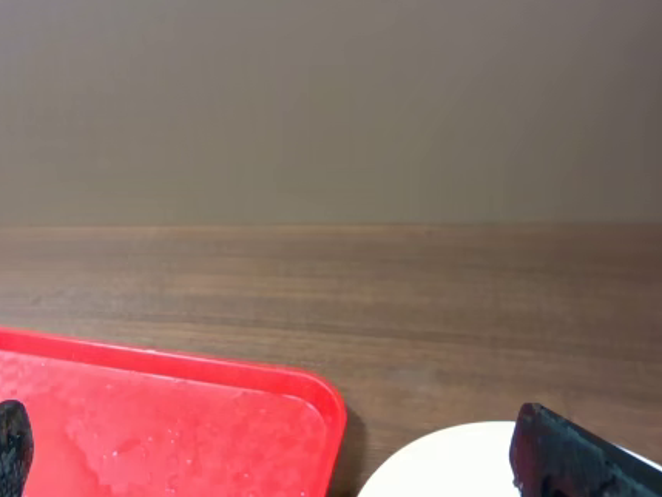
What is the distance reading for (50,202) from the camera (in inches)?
27.91

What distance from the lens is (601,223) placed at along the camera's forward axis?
0.595 m

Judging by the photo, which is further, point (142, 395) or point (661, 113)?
point (661, 113)

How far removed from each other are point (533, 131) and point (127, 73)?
0.480 m

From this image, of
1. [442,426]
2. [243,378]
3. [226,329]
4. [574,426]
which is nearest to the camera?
[574,426]

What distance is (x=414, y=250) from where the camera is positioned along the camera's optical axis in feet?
1.861

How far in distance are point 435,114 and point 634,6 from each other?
0.650 feet

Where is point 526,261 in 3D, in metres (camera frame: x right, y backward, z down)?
(0.194, -0.527, 0.013)

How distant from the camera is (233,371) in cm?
37.5

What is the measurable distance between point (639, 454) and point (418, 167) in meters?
0.365

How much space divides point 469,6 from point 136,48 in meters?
0.379

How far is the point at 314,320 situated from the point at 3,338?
0.945 ft

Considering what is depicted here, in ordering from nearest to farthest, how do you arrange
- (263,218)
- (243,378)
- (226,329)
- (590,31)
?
(243,378) < (226,329) < (590,31) < (263,218)

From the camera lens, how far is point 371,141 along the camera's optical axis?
59.2cm

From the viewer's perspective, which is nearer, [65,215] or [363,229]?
[363,229]

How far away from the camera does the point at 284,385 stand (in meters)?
0.365

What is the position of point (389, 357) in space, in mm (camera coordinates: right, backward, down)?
(45, -403, 86)

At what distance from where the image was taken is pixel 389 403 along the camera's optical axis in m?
0.358

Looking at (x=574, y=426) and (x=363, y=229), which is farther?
(x=363, y=229)

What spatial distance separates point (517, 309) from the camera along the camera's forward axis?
0.455 metres

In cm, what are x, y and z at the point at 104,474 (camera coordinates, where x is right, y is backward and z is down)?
(-14.5, -30.5, 14.5)

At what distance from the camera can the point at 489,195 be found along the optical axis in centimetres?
60.2
